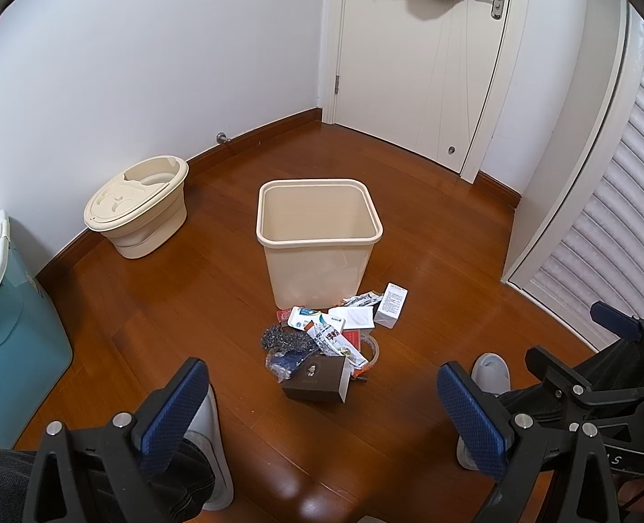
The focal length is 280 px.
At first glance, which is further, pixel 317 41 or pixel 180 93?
pixel 317 41

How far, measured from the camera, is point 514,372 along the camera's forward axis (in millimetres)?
594

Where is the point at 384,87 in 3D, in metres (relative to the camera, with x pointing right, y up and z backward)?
(0.314, 0.887, -1.195)

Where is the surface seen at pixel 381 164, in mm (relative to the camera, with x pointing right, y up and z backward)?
(276, 458, -1230)

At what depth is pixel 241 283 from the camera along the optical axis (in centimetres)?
73.6

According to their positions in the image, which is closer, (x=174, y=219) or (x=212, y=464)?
(x=212, y=464)

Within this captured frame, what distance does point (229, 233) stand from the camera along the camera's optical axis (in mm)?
858

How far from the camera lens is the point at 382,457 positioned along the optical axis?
0.46 m

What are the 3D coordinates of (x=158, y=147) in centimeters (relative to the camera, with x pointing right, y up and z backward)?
(-61.3, 44.5, -86.5)

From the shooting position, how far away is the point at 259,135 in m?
1.25

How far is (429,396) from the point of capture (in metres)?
0.56

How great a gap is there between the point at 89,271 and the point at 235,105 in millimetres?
898

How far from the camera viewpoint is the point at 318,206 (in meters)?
0.67

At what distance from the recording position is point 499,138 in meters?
0.99

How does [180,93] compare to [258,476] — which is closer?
[258,476]

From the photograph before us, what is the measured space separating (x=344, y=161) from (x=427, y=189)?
0.39 metres

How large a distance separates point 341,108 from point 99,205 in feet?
4.28

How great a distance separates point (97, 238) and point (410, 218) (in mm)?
1171

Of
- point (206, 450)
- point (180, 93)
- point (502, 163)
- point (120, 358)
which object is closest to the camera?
point (206, 450)

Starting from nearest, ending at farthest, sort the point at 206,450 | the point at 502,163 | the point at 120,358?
the point at 206,450
the point at 120,358
the point at 502,163

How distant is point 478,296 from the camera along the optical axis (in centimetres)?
75.9

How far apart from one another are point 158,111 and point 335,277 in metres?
0.87

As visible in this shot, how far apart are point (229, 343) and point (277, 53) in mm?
1246
